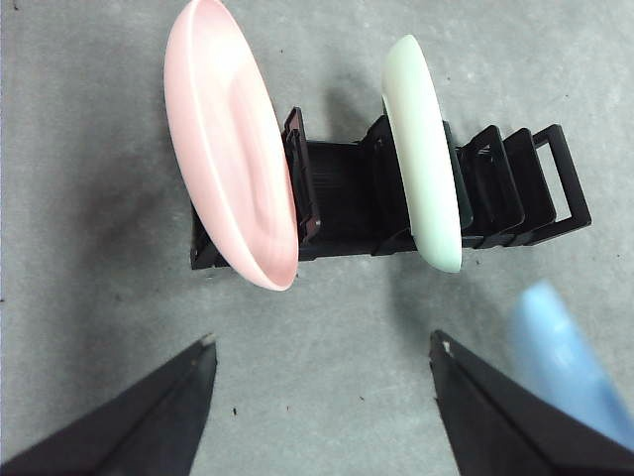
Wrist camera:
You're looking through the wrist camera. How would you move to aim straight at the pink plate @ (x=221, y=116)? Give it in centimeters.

7.6 centimeters left, then 3.9 centimeters up

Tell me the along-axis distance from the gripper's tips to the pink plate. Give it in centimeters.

23.3 centimeters

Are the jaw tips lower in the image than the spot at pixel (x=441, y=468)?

no

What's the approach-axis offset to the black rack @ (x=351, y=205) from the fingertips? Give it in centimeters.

31.6 centimeters

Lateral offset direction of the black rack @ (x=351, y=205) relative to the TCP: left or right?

right

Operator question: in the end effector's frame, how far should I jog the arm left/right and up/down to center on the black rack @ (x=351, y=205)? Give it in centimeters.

2.5 centimeters right, then 5.2 centimeters down

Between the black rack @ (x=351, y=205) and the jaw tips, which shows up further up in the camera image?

the black rack @ (x=351, y=205)

